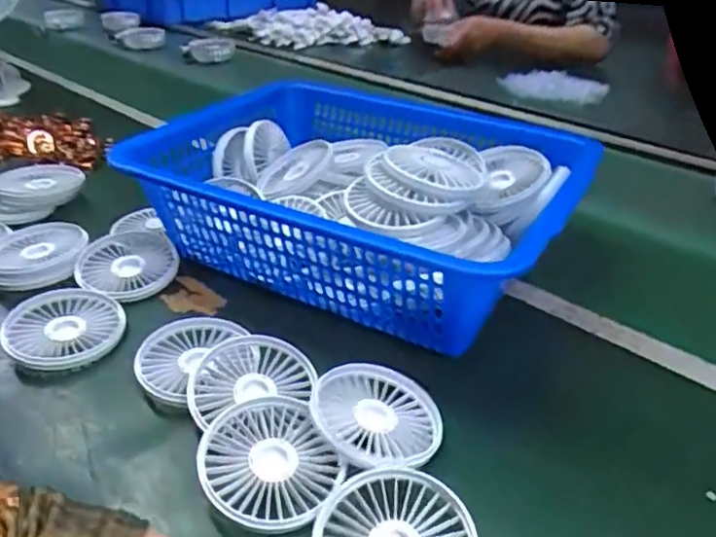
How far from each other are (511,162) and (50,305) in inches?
17.02

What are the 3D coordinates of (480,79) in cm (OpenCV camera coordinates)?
(29.5, -45.7, 142.3)

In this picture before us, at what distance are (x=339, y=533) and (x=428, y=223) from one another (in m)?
0.246

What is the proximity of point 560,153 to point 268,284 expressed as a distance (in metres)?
0.302

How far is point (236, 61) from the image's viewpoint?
140.3cm

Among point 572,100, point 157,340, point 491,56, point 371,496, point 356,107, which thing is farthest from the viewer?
point 491,56

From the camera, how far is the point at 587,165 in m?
0.528

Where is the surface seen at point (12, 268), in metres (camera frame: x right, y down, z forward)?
(-0.308, 0.000, 0.525)

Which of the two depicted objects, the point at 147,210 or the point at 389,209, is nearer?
the point at 389,209

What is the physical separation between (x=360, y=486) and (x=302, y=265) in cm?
20.1

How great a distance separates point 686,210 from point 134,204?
662 mm

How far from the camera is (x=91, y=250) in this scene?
1.829 ft

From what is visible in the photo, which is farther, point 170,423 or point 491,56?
point 491,56

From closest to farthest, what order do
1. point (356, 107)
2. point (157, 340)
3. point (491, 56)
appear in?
1. point (157, 340)
2. point (356, 107)
3. point (491, 56)

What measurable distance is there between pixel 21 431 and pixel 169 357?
0.354 feet

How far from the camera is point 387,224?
0.487 metres

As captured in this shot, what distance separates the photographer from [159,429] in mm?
401

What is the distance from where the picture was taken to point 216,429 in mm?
379

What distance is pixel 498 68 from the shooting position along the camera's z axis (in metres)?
1.424

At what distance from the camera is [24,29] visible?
1079mm

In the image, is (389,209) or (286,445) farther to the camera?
(389,209)

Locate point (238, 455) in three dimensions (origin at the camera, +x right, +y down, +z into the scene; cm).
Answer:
(-7.5, 11.7, 36.9)

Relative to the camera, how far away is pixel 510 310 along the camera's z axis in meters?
0.494
